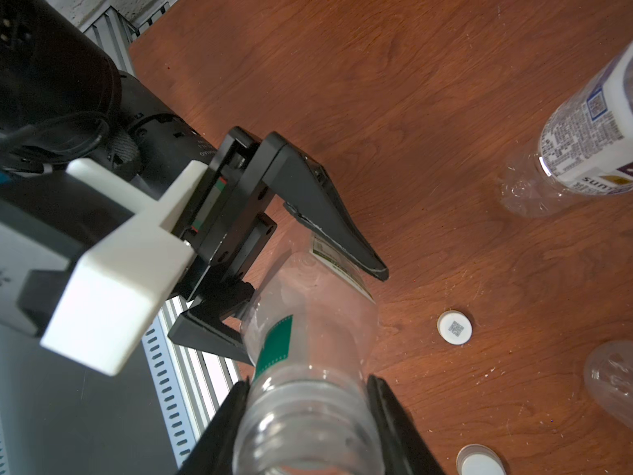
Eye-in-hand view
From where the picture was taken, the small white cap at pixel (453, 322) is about 28.3 cm away.
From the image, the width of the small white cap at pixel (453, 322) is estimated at 3.0 cm.
